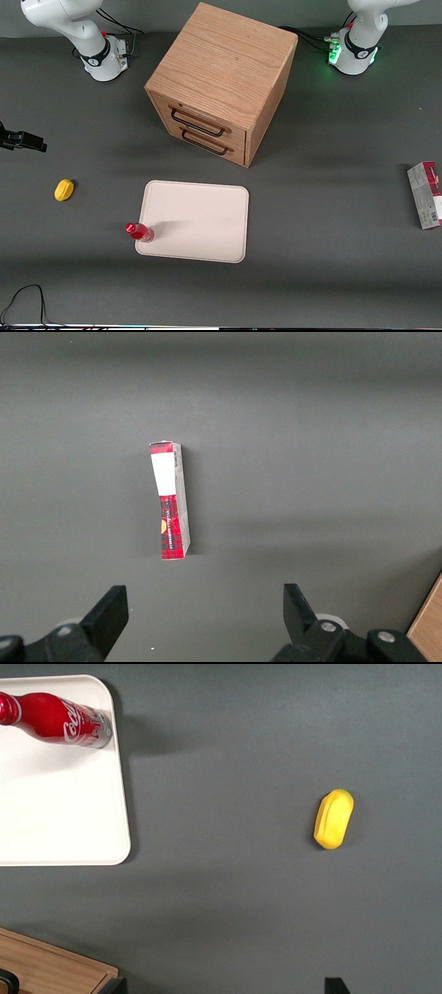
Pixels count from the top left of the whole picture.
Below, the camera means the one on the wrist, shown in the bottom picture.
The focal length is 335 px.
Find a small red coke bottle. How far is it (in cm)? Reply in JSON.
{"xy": [47, 719], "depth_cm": 34.9}
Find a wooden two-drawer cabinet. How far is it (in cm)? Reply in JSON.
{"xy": [22, 983], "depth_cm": 48.3}
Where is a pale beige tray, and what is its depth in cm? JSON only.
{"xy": [41, 809], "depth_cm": 51.0}
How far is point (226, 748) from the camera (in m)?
0.469
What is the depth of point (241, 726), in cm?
46.0
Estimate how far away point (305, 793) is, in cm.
48.1
